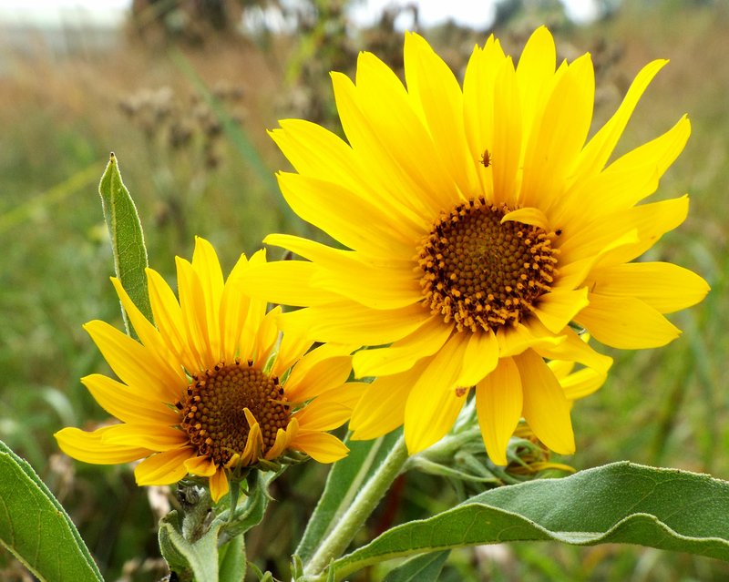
Estimate the actual length of the yellow petal at 440,107. Measure in millimetres. Number only.

29

How far does the green leaf at 126,239 lie from the point of view of this shot? Measure in millimetres. Number only.

196

How far should the jaws open to grab the yellow petal at 440,107? Measure in millimetres. Number only.

7

Is the breadth of the large yellow sunflower at 478,239 smaller than 100 millimeters?

Yes.

